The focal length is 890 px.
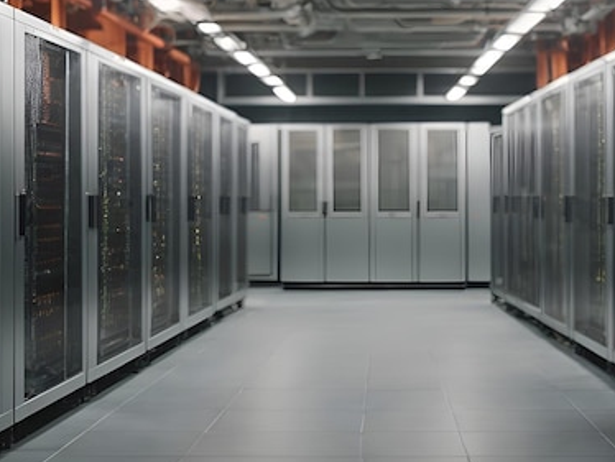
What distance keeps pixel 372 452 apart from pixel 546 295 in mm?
4010

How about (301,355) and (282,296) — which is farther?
(282,296)

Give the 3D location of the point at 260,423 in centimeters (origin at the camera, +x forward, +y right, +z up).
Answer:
(452, -23, -96)

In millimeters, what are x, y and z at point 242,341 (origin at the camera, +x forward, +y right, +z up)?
(7550, -539, -919)

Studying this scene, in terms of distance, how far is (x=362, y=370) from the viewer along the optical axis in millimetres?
5998

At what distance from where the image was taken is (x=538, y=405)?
15.9ft

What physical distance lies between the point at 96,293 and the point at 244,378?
3.90 ft

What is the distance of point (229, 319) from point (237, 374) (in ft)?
10.4

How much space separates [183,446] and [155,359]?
261cm

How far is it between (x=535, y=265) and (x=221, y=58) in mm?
5594

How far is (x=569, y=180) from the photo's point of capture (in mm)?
6530

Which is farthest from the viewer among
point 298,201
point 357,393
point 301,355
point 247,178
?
point 298,201

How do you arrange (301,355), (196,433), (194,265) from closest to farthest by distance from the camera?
(196,433) < (301,355) < (194,265)

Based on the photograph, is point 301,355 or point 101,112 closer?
point 101,112

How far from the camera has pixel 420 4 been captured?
8510 mm

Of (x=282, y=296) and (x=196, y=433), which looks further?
(x=282, y=296)

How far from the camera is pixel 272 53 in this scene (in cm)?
1070

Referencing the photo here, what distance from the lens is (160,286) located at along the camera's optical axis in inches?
269

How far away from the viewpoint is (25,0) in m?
6.89

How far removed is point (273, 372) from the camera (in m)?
5.99

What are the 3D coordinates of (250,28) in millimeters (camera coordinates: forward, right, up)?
(9282, -599, 2135)

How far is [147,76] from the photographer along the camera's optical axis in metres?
6.09

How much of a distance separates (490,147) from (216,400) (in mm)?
6564
